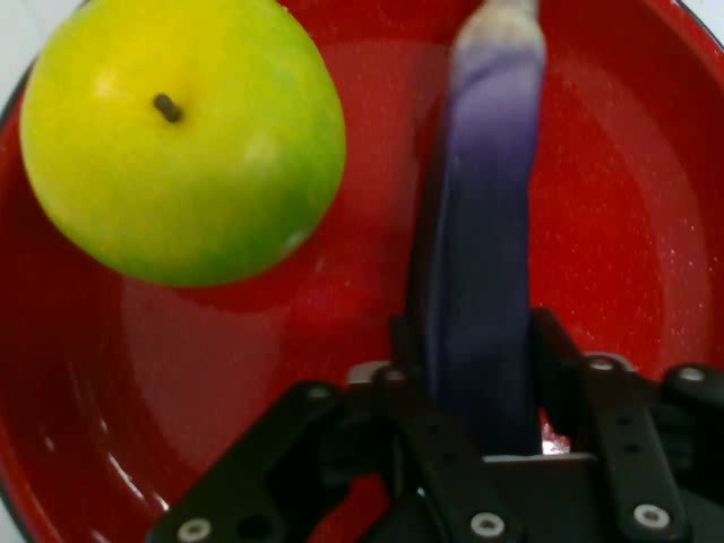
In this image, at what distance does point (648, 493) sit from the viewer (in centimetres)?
9.9

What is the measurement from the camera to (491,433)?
176 mm

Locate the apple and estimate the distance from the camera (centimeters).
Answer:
[182, 137], 16.1 centimeters

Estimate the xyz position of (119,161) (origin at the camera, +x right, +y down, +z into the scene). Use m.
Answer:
(-0.056, -0.025, 0.160)

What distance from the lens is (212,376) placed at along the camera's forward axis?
0.217 m

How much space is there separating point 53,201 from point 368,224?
3.76 inches

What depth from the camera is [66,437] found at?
0.197 metres

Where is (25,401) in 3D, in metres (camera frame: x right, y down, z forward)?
(-0.093, 0.036, 0.191)

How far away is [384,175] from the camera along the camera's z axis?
0.739 feet

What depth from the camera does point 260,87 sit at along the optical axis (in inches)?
6.55

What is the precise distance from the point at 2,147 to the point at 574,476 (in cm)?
17.2

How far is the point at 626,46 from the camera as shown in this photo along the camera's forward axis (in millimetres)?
213

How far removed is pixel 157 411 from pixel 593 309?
14.1cm

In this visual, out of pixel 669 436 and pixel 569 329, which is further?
pixel 569 329

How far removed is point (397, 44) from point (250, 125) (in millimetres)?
84

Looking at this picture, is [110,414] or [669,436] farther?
[110,414]

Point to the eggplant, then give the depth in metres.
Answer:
(484, 282), 0.181 metres

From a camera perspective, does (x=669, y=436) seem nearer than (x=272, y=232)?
Yes

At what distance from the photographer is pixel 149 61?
0.536 ft
